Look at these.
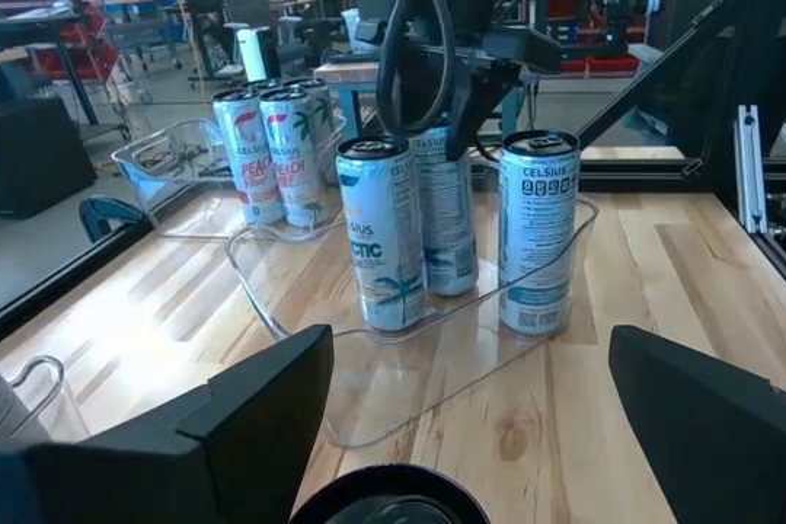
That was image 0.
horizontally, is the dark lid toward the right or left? Right
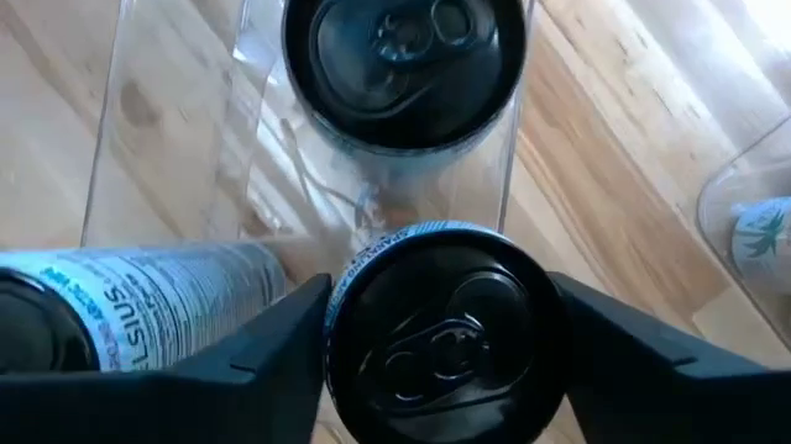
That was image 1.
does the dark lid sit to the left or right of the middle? Left
